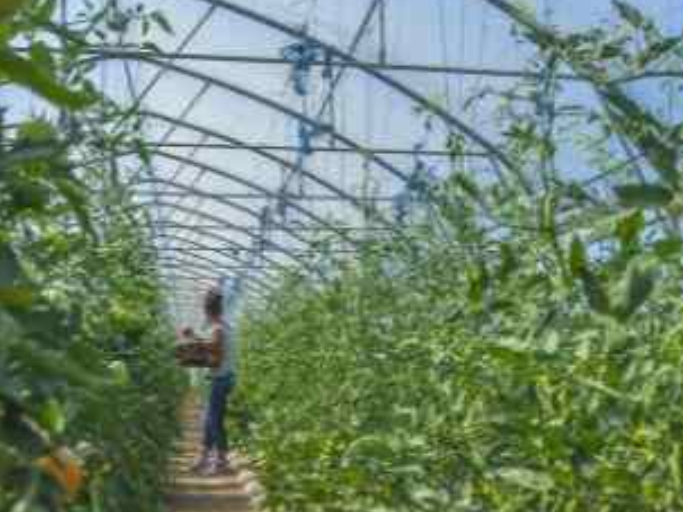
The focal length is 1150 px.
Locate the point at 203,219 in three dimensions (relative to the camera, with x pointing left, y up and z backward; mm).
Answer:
(2122, 540, -17708)

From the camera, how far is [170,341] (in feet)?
23.5

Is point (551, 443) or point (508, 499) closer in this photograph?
point (551, 443)

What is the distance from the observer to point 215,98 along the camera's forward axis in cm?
1195

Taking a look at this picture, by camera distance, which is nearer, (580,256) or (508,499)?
(580,256)

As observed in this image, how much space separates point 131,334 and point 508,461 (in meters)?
1.07

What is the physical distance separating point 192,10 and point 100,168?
6.91 metres

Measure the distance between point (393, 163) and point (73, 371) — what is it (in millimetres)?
11217

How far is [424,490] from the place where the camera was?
224 cm

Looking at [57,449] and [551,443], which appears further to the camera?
[551,443]

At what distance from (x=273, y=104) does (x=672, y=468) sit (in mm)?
9684

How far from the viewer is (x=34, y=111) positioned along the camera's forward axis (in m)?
2.92

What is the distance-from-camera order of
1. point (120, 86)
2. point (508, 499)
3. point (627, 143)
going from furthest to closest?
point (120, 86) → point (508, 499) → point (627, 143)

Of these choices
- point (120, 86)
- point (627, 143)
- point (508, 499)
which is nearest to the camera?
point (627, 143)

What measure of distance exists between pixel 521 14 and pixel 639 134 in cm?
109

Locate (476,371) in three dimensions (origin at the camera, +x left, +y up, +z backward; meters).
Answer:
(-0.30, -0.26, -2.54)

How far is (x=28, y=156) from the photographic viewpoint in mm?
777

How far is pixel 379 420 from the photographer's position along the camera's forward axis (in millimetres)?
3964

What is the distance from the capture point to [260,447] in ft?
23.6

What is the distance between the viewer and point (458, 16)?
9178mm

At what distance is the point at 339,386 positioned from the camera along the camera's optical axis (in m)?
5.13

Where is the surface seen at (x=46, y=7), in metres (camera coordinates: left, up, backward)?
(0.34, 0.29, -1.35)

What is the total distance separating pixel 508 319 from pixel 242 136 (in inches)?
414
